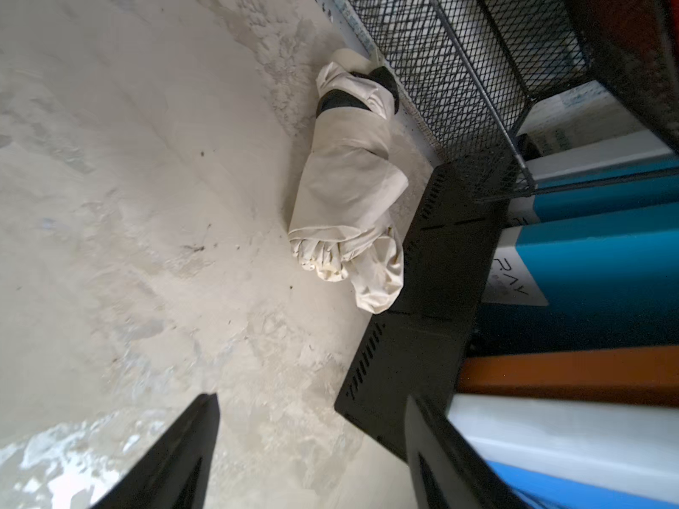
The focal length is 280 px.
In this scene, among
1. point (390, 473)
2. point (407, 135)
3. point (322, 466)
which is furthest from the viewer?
point (407, 135)

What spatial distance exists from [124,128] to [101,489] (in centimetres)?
19.1

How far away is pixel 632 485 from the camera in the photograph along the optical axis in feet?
0.397

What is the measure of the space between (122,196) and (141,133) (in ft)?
0.128

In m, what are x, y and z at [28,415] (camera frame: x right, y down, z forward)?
(-0.155, 0.075, 0.130)

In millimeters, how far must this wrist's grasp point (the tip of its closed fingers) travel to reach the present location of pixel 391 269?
98

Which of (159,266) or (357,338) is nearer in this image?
(159,266)

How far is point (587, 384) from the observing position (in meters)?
0.143

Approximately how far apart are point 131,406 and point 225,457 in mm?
66

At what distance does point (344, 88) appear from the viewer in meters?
0.203

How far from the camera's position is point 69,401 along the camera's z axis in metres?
0.139

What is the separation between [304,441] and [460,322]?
0.138 m

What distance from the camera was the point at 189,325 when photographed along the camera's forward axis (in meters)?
0.173

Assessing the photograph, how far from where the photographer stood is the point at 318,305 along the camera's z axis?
226 millimetres

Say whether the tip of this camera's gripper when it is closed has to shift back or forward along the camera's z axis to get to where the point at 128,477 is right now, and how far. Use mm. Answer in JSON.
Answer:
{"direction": "back", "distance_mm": 41}

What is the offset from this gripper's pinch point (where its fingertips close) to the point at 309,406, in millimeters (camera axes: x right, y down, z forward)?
(-15, 59, 120)

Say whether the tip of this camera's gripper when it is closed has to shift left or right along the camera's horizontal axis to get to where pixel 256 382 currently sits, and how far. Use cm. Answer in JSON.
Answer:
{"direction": "left", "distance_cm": 4.9}

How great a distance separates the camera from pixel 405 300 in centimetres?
24.1

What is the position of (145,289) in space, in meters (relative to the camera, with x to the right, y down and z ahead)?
(-0.116, 0.019, 0.160)

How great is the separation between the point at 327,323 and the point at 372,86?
0.170 metres

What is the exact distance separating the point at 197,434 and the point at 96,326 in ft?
0.412

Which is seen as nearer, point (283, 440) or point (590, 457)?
point (590, 457)

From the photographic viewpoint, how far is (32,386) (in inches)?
5.17

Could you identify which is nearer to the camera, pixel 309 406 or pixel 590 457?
pixel 590 457

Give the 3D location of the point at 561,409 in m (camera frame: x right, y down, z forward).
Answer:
(0.097, 0.064, 0.137)

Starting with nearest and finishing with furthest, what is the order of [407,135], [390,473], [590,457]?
[590,457]
[390,473]
[407,135]

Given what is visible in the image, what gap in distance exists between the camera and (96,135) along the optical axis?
0.495ft
